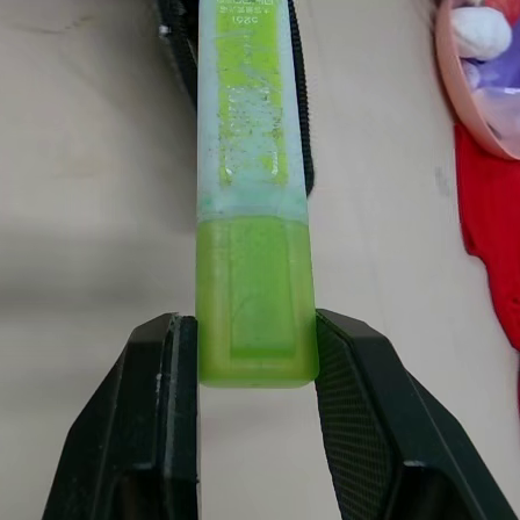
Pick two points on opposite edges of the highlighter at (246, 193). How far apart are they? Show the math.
True size ≈ 2.5 cm
Edges: (197, 195), (309, 191)
Size in pixels = sqrt((309 - 197)^2 + (195 - 191)^2) = 112 px
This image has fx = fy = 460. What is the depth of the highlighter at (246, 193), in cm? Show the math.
Depth = focal length * true size / size in pixels = 460 * 2.5 / 112 = 10.3 cm
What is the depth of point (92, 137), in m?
0.212
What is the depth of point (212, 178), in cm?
10.2
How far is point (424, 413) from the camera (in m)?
0.064
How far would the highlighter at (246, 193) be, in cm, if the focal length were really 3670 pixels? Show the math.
Depth = focal length * true size / size in pixels = 3670 * 2.5 / 112 = 81.9 cm
